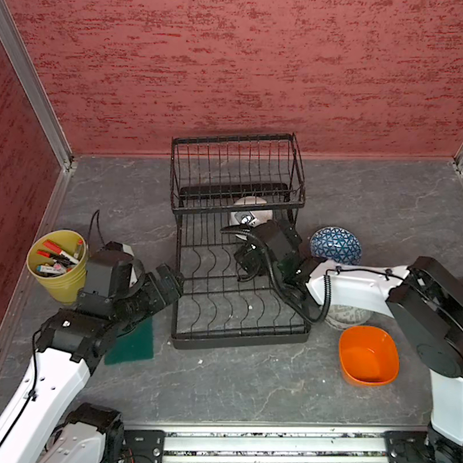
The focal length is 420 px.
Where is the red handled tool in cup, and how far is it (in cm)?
(58, 256), 89.0 cm
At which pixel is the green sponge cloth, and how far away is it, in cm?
(135, 344), 87.8 cm
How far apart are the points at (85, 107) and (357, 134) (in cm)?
76.6
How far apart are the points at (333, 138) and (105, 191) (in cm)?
66.9
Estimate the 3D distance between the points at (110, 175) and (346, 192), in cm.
67.7
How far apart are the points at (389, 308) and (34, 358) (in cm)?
44.6
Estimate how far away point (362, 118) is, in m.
1.158
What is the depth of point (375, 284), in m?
0.575
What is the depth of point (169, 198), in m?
0.799
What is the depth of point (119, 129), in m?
1.200
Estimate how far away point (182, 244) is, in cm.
101.7
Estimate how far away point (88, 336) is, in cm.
53.6
